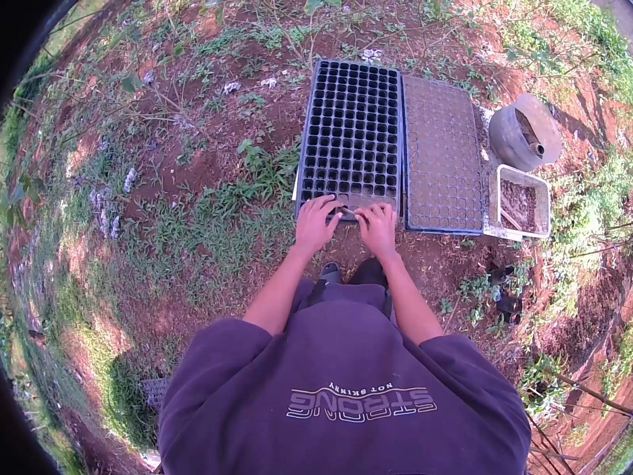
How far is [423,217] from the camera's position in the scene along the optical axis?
625mm

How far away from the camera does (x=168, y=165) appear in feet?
4.733

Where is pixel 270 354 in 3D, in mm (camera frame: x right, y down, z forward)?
(-63, 149, 282)

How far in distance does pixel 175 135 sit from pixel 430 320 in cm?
202.6

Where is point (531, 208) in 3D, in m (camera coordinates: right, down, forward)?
(0.809, -0.116, 0.649)

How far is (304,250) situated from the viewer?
506 mm

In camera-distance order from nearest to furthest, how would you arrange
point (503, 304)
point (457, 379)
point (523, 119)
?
point (457, 379) → point (523, 119) → point (503, 304)

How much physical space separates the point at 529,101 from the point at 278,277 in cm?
93.6

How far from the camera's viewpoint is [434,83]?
636mm

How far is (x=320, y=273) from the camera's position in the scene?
137.9cm

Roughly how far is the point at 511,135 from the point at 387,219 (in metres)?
0.512

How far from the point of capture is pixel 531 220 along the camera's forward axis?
0.645m

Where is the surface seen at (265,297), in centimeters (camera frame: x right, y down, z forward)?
(-9.1, 10.2, 40.5)

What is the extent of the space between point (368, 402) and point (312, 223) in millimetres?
379

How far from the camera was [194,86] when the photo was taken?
1483 millimetres

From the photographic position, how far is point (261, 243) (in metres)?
1.430

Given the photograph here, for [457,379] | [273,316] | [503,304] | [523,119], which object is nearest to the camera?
[457,379]

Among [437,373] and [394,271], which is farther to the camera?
[394,271]

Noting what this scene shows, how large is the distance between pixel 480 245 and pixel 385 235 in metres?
1.182

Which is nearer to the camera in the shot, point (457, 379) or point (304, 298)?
point (457, 379)

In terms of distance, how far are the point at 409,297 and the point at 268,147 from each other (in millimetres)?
1283

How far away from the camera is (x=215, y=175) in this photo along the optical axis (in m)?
1.424

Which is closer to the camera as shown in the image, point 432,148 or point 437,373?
point 437,373
